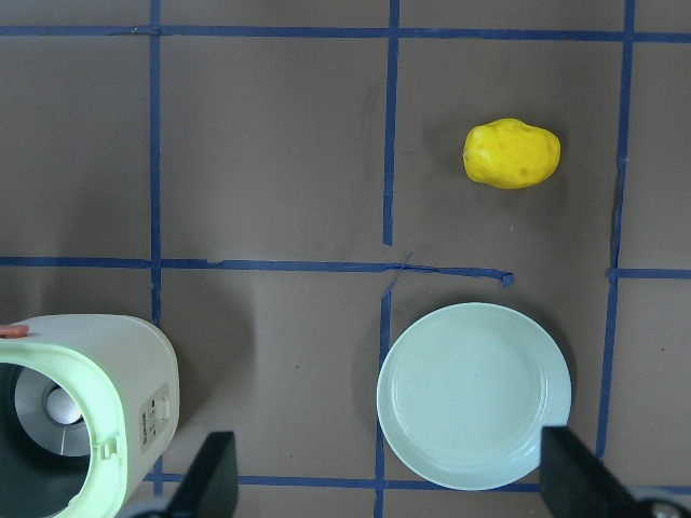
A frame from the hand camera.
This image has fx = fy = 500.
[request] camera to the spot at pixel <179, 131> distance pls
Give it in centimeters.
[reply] 51.6cm.
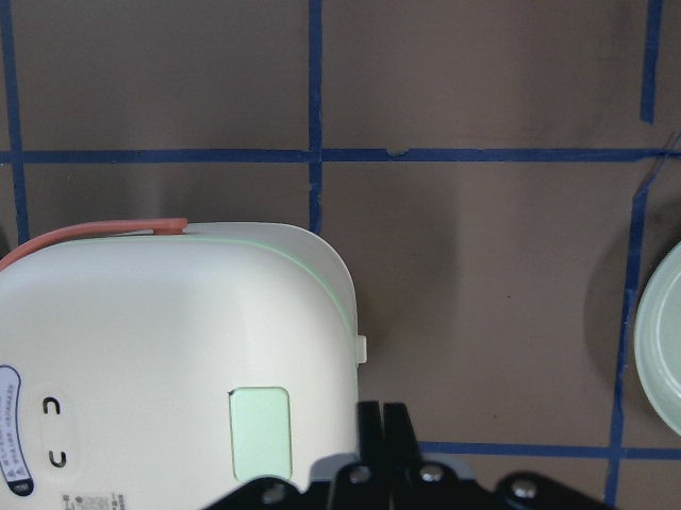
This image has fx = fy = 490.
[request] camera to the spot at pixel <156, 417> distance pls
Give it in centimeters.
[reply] 21.0cm.
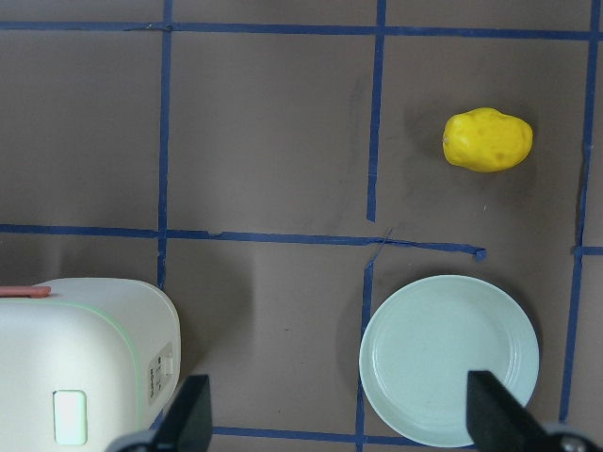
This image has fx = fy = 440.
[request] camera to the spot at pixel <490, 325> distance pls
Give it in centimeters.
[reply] 49.7cm.
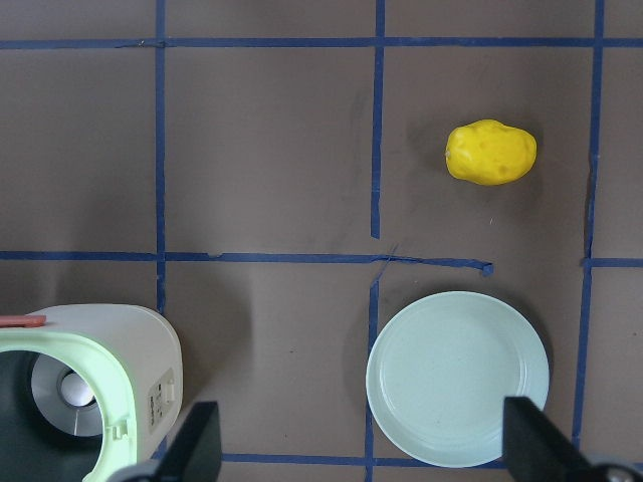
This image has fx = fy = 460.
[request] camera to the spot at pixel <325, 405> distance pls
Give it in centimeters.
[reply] 54.0cm.
